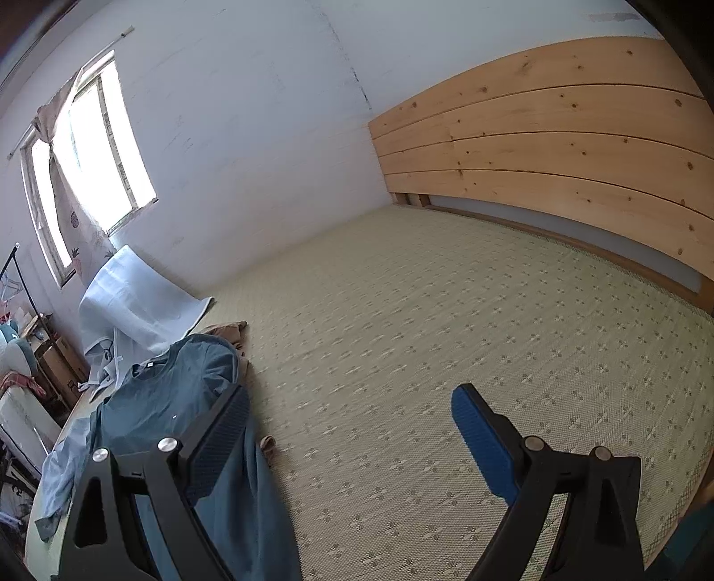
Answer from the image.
Pixel [195, 165] — depth in centimeters? Roughly is fine.

The camera is 104 cm from pixel [195, 165].

Between pixel [495, 375] and pixel [255, 89], how much farther out is the latter in centimeters? Roughly is fine.

Roughly 63 cm.

How far is pixel [323, 242] from where the picture was taken in centimeters? Roughly is fine.

Close to 116 cm.

